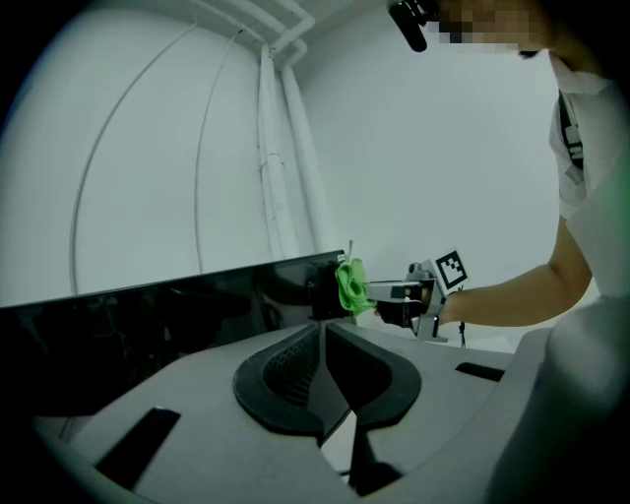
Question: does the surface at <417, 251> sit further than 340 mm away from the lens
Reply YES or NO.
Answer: YES

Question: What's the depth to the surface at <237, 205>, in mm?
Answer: 407

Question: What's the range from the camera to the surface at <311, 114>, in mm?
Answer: 724

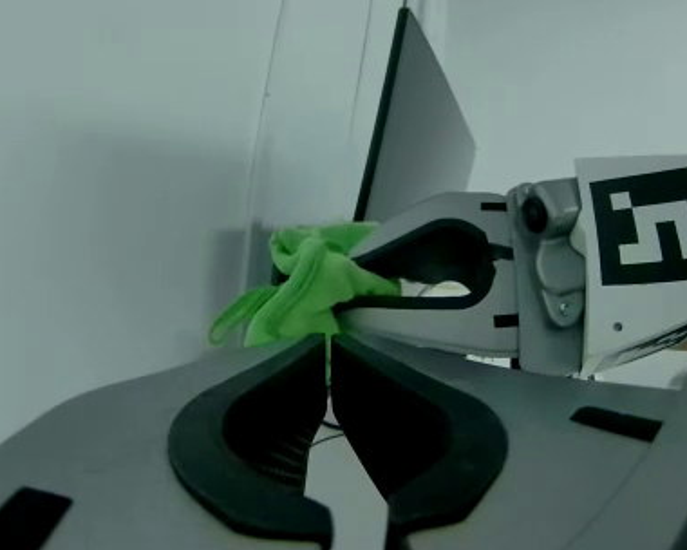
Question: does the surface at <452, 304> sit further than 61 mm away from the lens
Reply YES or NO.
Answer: YES

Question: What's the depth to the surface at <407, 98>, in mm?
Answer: 193

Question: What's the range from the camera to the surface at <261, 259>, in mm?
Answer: 469

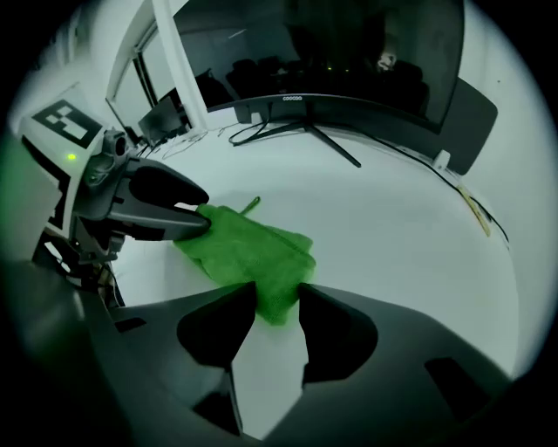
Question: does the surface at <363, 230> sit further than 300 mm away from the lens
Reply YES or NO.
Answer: NO

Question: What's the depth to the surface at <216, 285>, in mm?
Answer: 131

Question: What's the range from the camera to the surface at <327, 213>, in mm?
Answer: 172

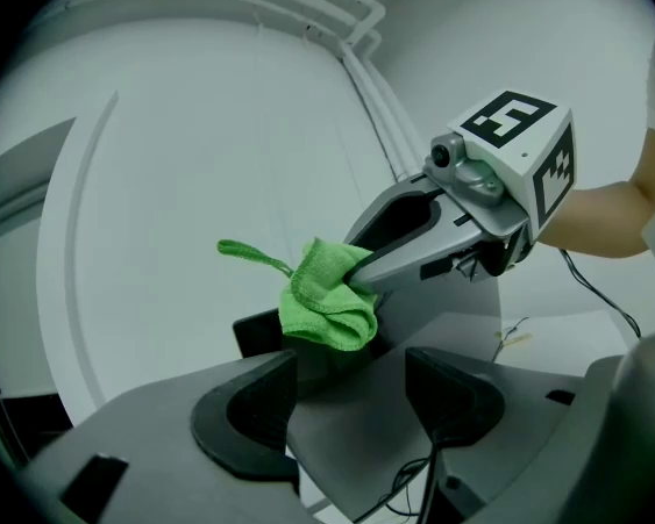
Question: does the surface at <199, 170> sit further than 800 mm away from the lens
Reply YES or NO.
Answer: NO

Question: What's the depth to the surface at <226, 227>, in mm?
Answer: 345

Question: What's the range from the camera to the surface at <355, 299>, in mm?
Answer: 124

